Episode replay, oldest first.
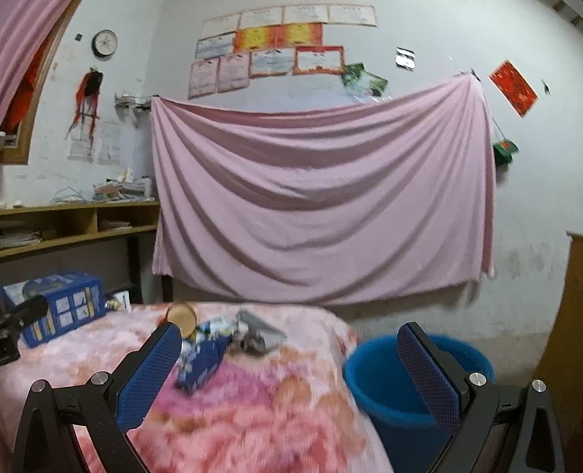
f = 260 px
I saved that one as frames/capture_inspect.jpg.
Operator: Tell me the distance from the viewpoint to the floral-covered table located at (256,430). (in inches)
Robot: 7
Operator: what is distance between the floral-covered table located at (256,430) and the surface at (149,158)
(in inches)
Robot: 62
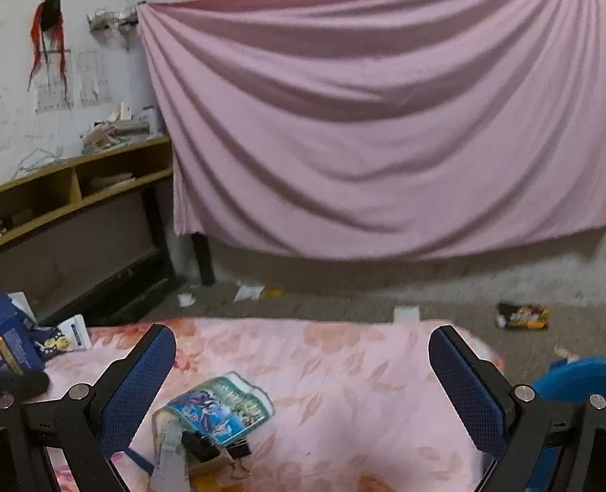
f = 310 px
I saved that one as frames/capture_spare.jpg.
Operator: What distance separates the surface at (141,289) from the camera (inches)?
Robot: 51
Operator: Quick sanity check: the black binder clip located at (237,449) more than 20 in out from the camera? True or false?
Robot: false
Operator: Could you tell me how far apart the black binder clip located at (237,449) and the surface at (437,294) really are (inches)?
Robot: 41
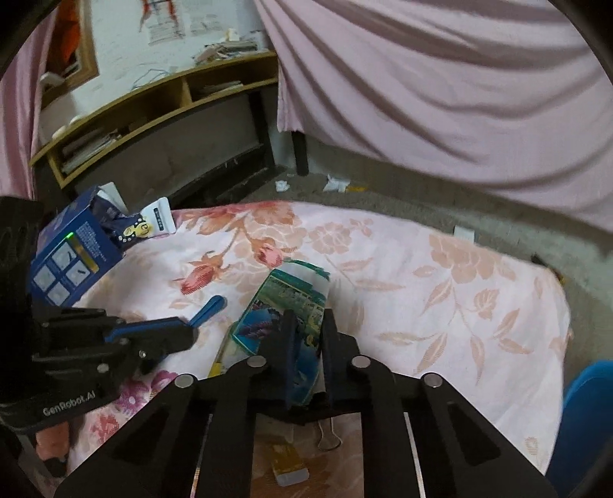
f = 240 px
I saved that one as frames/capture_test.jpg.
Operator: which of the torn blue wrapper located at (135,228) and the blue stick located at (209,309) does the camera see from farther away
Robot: torn blue wrapper
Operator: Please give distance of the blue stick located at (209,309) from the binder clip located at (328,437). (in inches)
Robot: 4
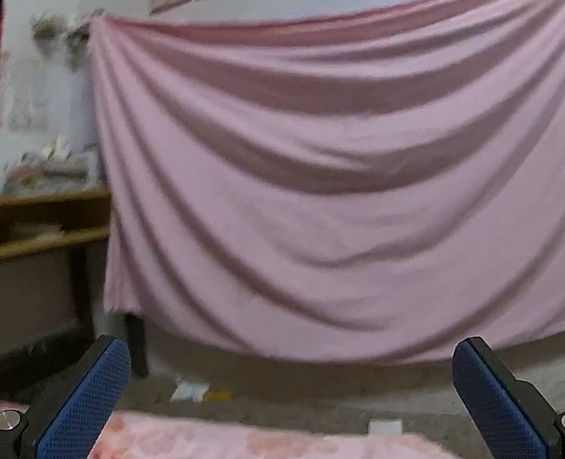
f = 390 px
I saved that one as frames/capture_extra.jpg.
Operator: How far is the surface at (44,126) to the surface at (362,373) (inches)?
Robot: 55
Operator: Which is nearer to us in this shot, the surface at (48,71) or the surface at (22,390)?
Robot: surface at (22,390)
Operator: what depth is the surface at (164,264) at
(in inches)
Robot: 43
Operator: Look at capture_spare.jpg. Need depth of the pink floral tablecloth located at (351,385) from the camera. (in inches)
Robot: 9
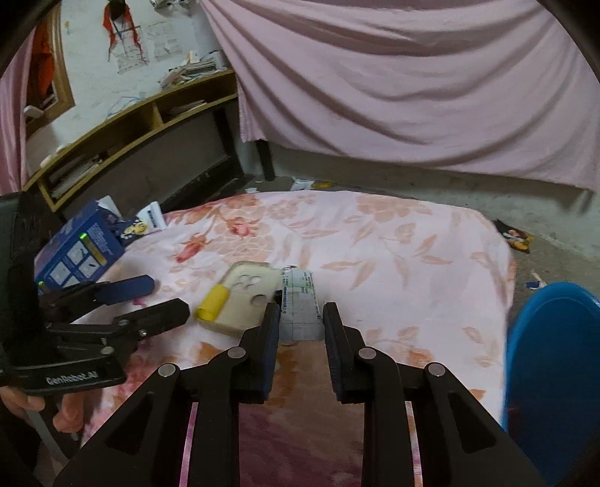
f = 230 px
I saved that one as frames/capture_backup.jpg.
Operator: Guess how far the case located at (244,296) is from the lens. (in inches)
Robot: 7
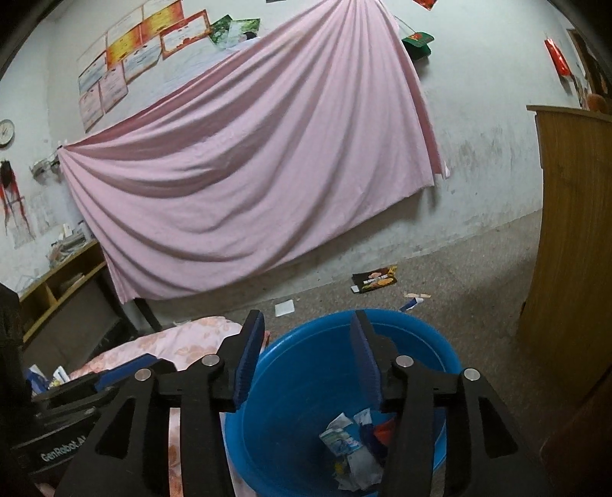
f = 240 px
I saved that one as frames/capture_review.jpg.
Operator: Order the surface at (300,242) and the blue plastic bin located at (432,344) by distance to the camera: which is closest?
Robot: blue plastic bin located at (432,344)
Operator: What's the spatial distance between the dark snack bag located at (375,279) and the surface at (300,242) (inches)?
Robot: 16
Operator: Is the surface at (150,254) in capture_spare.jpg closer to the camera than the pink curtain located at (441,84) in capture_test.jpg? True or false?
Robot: false
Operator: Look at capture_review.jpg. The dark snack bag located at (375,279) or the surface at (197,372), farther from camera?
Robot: dark snack bag located at (375,279)
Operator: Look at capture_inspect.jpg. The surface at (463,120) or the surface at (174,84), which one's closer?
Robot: surface at (463,120)
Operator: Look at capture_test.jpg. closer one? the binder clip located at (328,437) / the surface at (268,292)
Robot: binder clip located at (328,437)
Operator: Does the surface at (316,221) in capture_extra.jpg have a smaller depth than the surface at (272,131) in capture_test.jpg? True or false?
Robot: true
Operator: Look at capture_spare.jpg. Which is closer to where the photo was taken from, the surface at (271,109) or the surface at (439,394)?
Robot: surface at (439,394)
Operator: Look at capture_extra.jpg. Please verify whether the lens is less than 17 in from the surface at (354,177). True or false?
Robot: false
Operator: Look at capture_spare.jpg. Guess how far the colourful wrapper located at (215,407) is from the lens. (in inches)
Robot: 8
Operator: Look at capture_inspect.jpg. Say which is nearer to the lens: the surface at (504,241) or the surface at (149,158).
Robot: surface at (504,241)
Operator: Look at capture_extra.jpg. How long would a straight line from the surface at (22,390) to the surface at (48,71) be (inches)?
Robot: 47
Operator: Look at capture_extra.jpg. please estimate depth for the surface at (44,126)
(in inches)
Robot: 48
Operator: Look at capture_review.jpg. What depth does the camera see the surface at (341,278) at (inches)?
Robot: 47
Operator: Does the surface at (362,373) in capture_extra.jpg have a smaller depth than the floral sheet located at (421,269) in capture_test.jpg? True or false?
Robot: false
